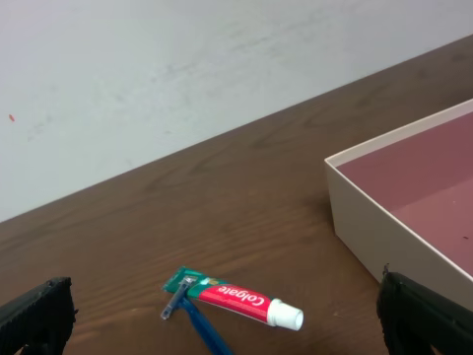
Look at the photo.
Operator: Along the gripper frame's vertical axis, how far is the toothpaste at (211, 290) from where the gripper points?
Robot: down 14.9 centimeters
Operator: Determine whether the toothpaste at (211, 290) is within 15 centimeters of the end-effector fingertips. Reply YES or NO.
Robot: NO
